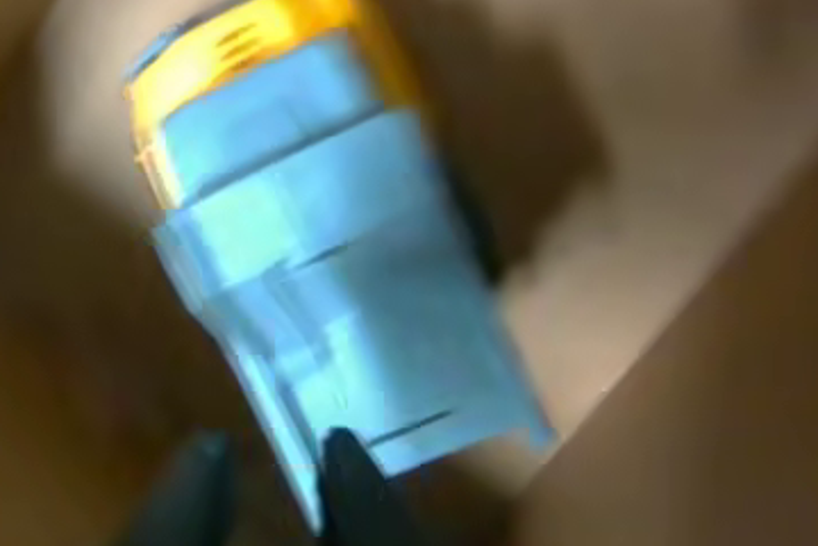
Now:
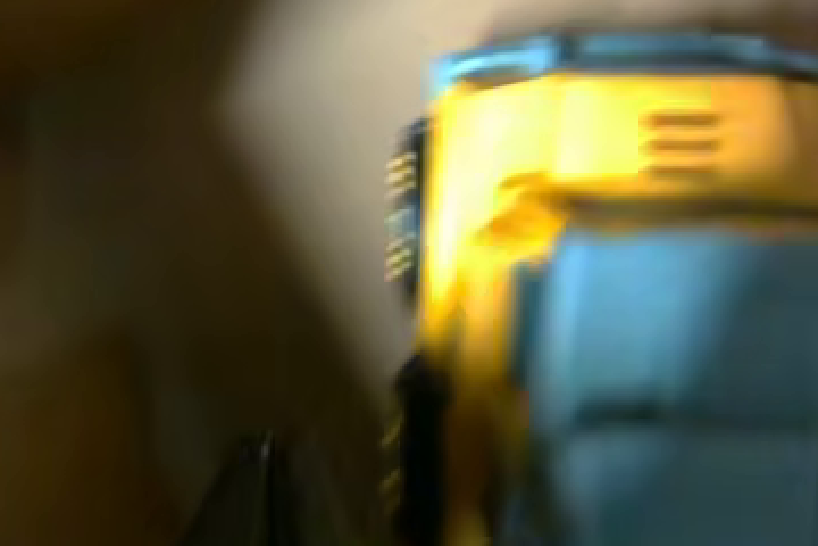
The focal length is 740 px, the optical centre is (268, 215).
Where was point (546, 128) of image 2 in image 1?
[181, 60]
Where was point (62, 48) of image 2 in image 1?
out of view
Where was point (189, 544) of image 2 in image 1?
on the gripper
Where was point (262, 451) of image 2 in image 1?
on the gripper
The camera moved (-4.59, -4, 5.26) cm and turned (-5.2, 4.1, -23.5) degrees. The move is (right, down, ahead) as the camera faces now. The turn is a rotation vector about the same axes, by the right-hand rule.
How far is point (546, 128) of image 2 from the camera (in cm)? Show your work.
Match in image 1: (181, 60)
Lens distortion: small
Without the rotation = (181, 60) rotated by (5.2, -4.1, 23.5) degrees = (211, -45)
Shift in x = 211 - 546 = -335 px
Pixels from centre = 211 - 268 = -57 px
Depth = (focal length · move right - pixels from centre · move ahead) / shift = (740 · (-4.59) - (-57) · 5.26) / (-335) = (-3396.6 - (-299.82)) / (-335) = -3096.78 / (-335) = 9.2 cm
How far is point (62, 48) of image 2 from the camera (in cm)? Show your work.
Match in image 1: out of view, so can't triangulate
Estimated depth ≈ 12.8 cm
